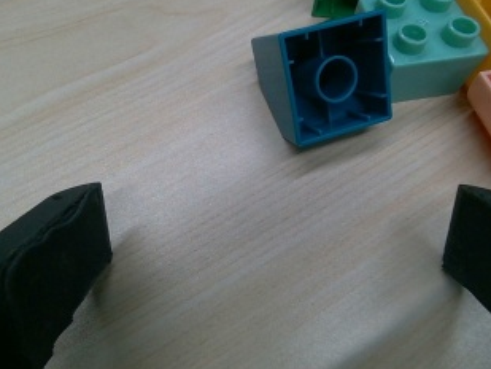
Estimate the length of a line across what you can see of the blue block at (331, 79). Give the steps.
True size ≈ 3.8 cm
Endpoints: (264, 96), (386, 67)
Size in the image = √((386 - 264)² + (96 - 67)²) = 125 px
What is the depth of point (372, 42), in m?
0.099
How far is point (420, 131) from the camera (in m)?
0.114
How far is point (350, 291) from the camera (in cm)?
9.2
